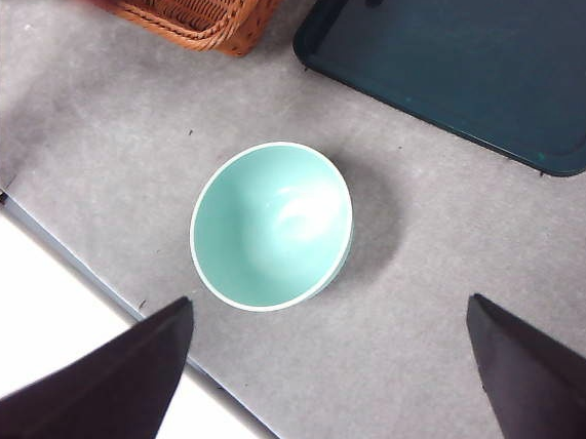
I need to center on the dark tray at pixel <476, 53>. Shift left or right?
Right
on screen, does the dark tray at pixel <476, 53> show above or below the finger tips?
Above
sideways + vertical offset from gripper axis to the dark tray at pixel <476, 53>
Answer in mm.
Right 115mm and up 47mm
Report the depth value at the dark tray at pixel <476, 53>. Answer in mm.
365mm
